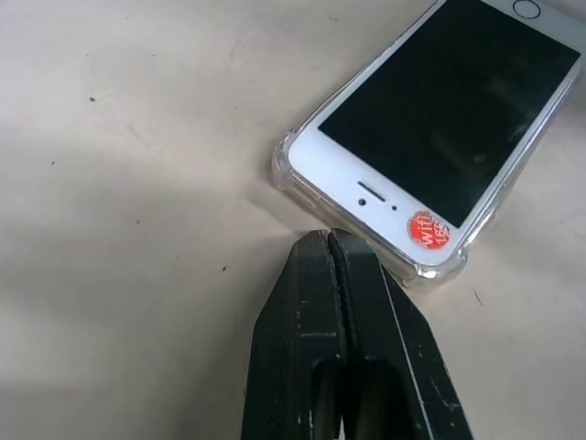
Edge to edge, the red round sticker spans 11 mm.
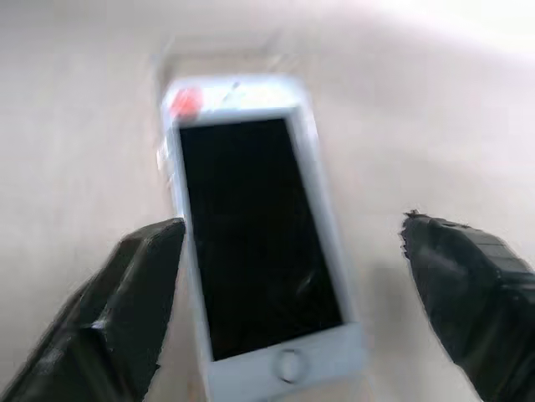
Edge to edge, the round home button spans 11 mm.
